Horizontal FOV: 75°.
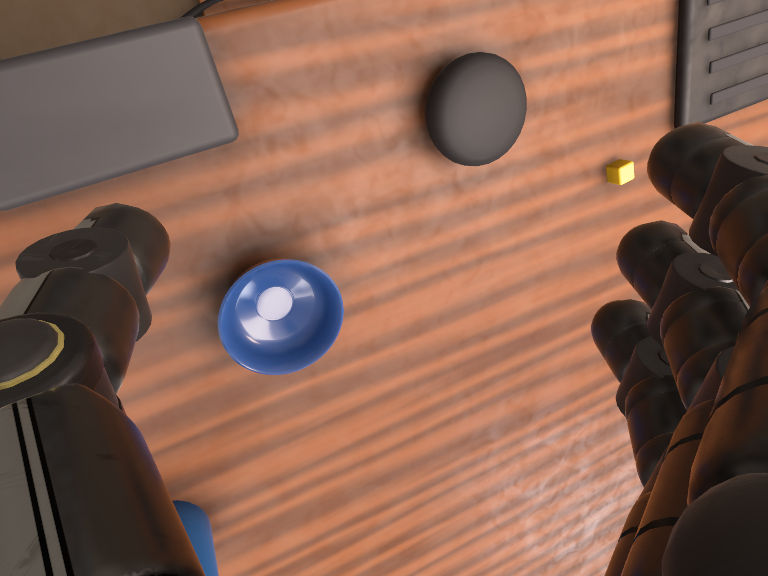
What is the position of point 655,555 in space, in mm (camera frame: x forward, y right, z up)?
(73, 39, -39)

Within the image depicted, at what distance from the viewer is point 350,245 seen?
1.601 ft

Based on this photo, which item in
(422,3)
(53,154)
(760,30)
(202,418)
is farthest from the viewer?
(760,30)

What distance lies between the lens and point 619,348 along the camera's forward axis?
160mm

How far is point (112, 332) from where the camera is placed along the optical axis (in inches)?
4.44

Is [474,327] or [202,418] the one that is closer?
[202,418]

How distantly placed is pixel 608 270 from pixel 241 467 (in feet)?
1.63

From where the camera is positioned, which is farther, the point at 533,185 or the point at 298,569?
the point at 298,569

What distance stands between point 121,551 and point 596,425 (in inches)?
30.93

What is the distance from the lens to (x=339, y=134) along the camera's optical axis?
446 millimetres

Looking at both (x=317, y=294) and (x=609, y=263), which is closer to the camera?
(x=317, y=294)

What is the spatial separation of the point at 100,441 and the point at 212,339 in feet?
1.32

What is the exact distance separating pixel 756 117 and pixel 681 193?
2.245 feet

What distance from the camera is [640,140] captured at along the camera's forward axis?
0.58 meters

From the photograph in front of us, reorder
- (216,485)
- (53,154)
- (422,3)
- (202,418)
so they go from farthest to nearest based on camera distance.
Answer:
(216,485), (202,418), (422,3), (53,154)

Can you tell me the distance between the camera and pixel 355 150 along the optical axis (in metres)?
0.46

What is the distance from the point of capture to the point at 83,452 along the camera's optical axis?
0.254 ft

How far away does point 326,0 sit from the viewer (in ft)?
1.32

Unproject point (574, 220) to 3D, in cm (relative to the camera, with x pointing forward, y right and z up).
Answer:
(58.8, 22.3, 7.9)

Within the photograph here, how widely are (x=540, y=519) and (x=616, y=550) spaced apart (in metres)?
0.76

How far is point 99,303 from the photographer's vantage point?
0.376 feet

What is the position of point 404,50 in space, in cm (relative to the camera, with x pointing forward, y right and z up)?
(44.1, 1.8, 20.9)

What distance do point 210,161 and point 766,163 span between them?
385mm
